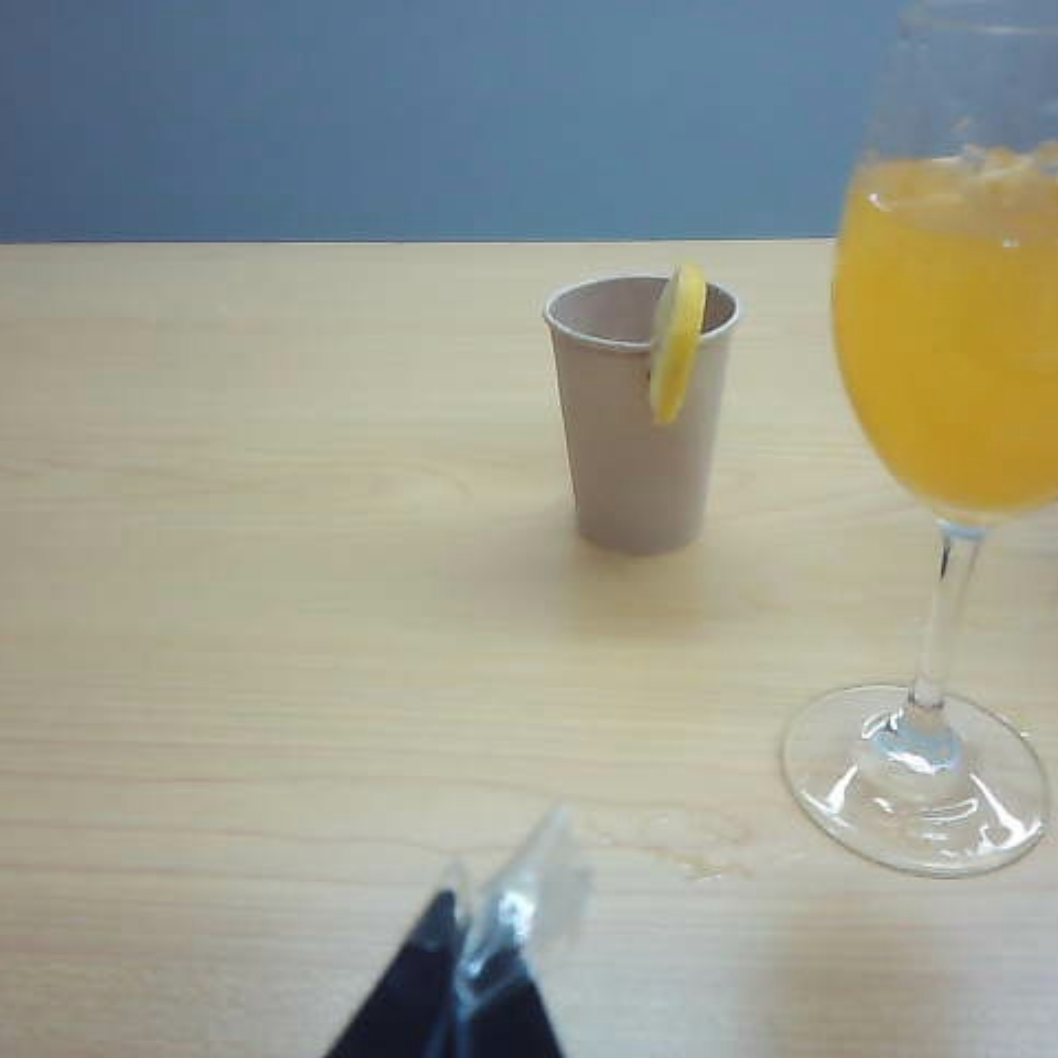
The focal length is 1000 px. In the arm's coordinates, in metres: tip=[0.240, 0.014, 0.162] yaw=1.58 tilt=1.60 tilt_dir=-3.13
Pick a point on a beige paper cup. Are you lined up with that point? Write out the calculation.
Beige paper cup: pixel (638, 419)
Where the gripper would land if lowered vertically: below the picture
Error right in the picture ≈ 0.029 m
Error up in the picture ≈ 0.267 m
Picture right, in the arm's axes = (cos(yaw), sin(yaw)) = (cos(1.58), sin(1.58)) = (-0.009, 1.000)
Picture up, in the arm's axes = (-sin(yaw), cos(yaw)) = (-1.000, -0.009)
Move = error right × picture right + error up × picture up = 0.029 × (-0.009, 1.000) + 0.267 × (-1.000, -0.009) = (-0.267, 0.027) m
Target = tip + move = (0.240, 0.014) + (-0.267, 0.027) = (-0.027, 0.041) m
Length of the move = √((-0.267)² + 0.027²) = 0.268 m
Lined up (within 0.02 m)? 0.268 ≥ 0.02, so no
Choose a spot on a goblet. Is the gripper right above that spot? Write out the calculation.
Goblet: pixel (1008, 441)
Where the gripper would land if lowered vertically: below the picture
Error right in the picture ≈ 0.097 m
Error up in the picture ≈ 0.122 m
Picture right, in the arm's axes = (cos(yaw), sin(yaw)) = (cos(1.58), sin(1.58)) = (-0.009, 1.000)
Picture up, in the arm's axes = (-sin(yaw), cos(yaw)) = (-1.000, -0.009)
Move = error right × picture right + error up × picture up = 0.097 × (-0.009, 1.000) + 0.122 × (-1.000, -0.009) = (-0.123, 0.096) m
Target = tip + move = (0.240, 0.014) + (-0.123, 0.096) = (0.117, 0.110) m
Length of the move = √((-0.123)² + 0.096²) = 0.156 m
Lined up (within 0.02 m)? 0.156 ≥ 0.02, so no
